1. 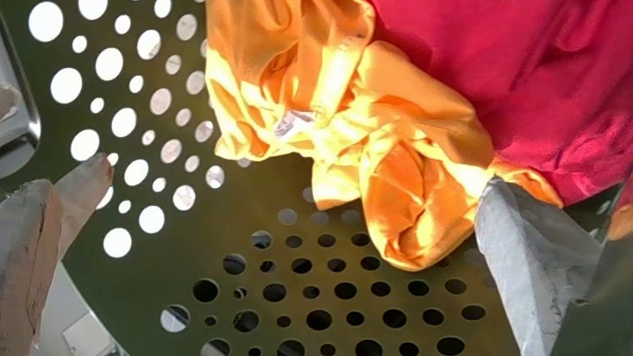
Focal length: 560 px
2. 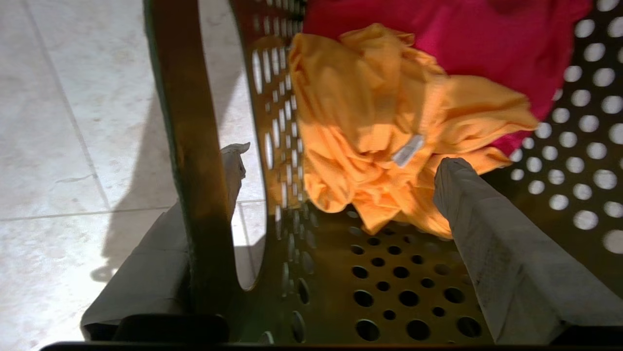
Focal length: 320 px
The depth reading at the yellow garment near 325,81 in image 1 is 30.7cm.
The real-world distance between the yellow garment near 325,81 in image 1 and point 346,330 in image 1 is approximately 16.2cm.
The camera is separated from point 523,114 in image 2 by 24.9cm.
